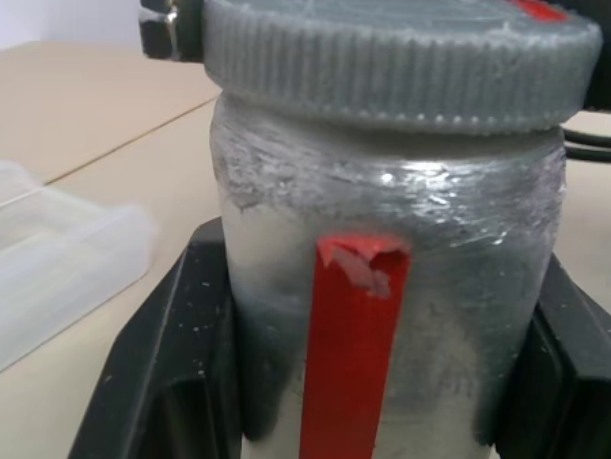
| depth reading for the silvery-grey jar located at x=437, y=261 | 5.7 cm |
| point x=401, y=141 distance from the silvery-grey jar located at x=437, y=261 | 1.3 cm |
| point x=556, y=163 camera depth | 6.0 cm |
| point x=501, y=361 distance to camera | 6.6 cm |
